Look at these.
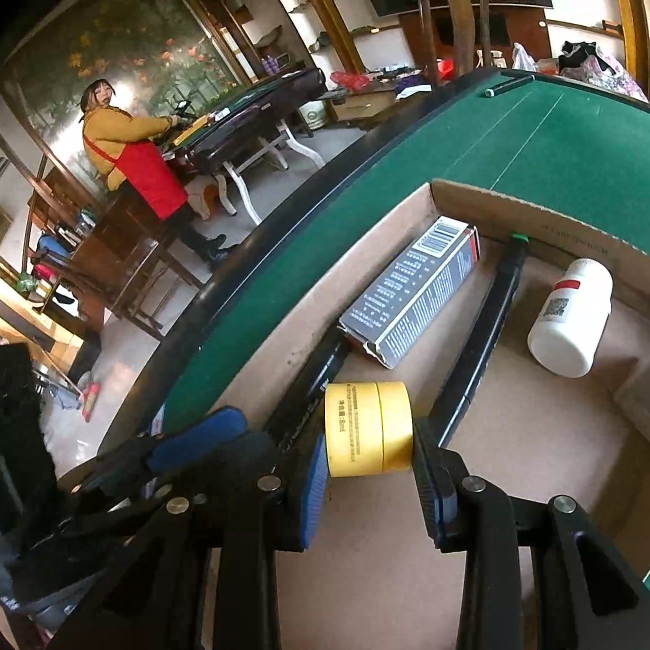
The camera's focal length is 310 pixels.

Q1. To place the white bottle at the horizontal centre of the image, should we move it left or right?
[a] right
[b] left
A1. [b] left

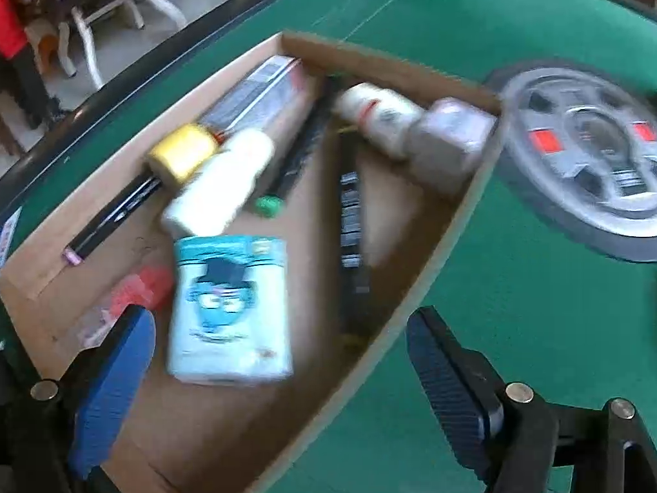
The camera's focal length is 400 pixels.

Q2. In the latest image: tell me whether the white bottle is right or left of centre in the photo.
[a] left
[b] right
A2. [a] left

